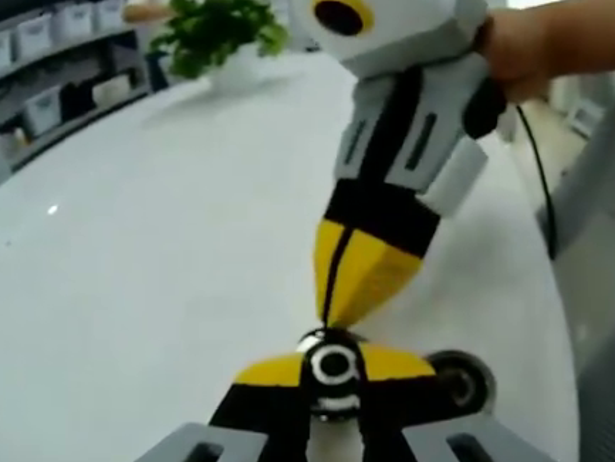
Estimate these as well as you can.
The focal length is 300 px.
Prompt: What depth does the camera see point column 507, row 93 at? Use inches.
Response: Roughly 5.3in from the viewpoint.

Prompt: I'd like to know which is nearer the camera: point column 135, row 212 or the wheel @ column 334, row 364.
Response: The wheel @ column 334, row 364 sits closer.

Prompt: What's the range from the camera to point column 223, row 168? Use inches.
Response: Depth: 13.5in.

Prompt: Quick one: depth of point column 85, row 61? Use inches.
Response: About 69.6in from the camera.

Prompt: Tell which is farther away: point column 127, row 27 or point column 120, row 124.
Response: Probably point column 127, row 27.

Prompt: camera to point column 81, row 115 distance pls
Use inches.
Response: It's roughly 61.7in from the lens.

